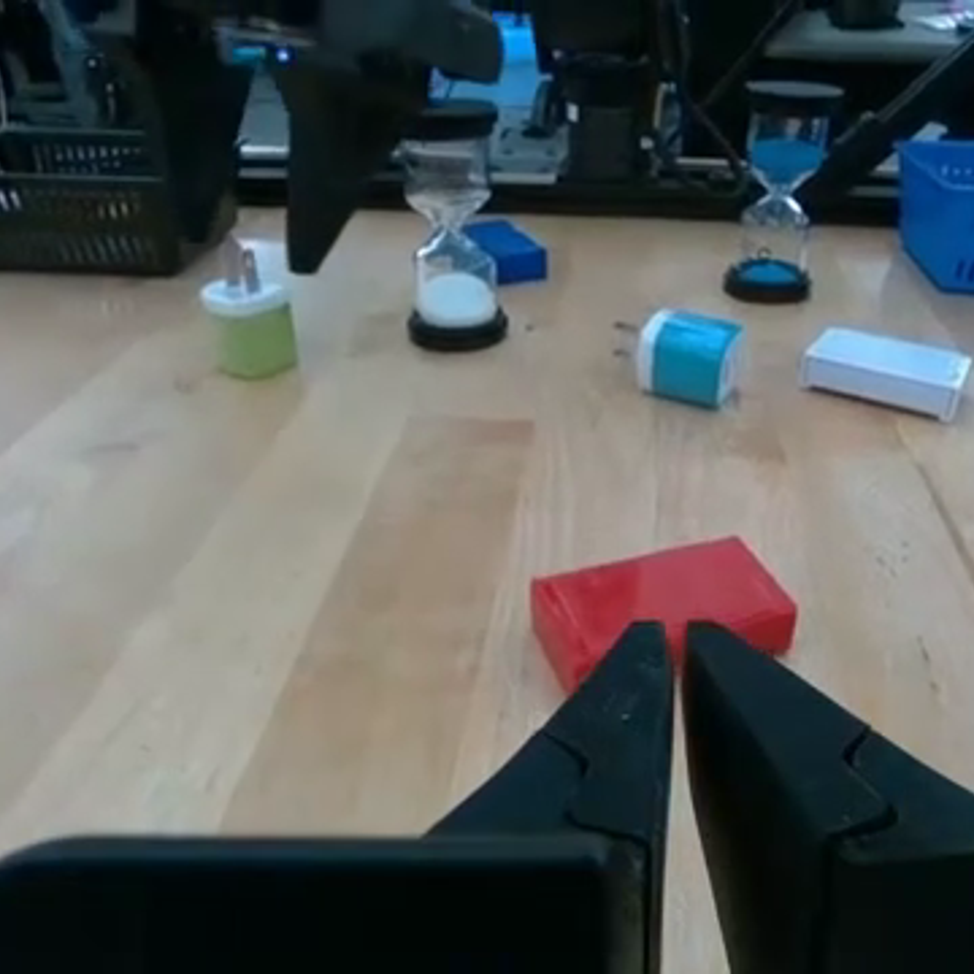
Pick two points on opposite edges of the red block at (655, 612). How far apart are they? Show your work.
True size ≈ 6.4 cm
Edge pixels: (538, 634), (783, 590)
Size in the image = √((783 - 538)² + (634 - 590)²) = 249 px
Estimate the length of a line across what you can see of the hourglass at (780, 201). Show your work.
True size ≈ 10.2 cm
Edge pixels: (768, 301), (796, 81)
Size in the image = √((796 - 768)² + (301 - 81)²) = 222 px
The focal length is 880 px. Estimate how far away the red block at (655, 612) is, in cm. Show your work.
Depth = focal length × true size / size in the image = 880 × 6.4 / 249 = 22.6 cm
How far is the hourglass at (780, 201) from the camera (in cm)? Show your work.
Depth = focal length × true size / size in the image = 880 × 10.2 / 222 = 40.4 cm
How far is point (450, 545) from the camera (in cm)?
27.0
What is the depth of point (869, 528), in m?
0.28
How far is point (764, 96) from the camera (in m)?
0.40
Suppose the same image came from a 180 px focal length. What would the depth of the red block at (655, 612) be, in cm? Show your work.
Depth = focal length × true size / size in the image = 180 × 6.4 / 249 = 4.6 cm
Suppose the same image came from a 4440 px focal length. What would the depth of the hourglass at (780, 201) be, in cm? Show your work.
Depth = focal length × true size / size in the image = 4440 × 10.2 / 222 = 204.0 cm
